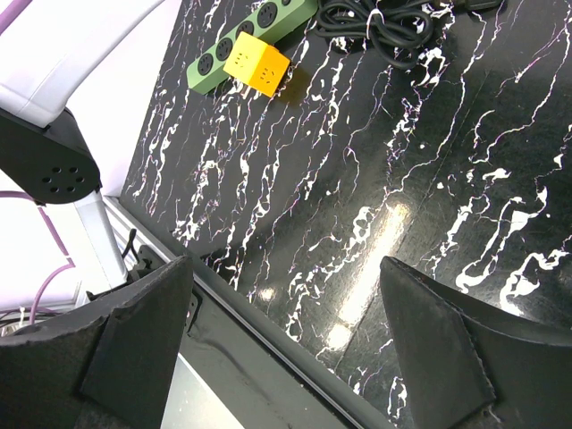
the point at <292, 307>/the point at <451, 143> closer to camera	the point at <451, 143>
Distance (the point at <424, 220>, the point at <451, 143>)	8.5 cm
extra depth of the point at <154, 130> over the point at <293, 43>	19.5 cm
